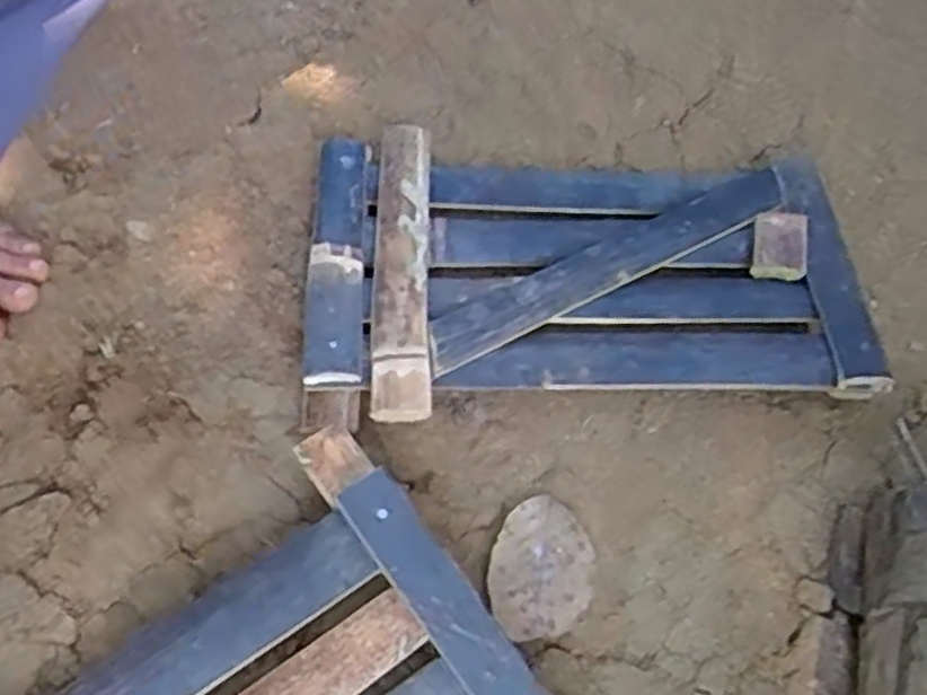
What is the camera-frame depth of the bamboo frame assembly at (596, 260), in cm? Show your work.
Edge pixels: (304, 294), (852, 260)
Actual span across the view ~ 36.2 cm
Span in the image = sqrt((852 - 304)**2 + (294 - 260)**2) = 549 px
Focal length ~ 880 px
Distance from the camera = focal length * actual span / span in the image = 880 * 36.2 / 549 = 58.0 cm
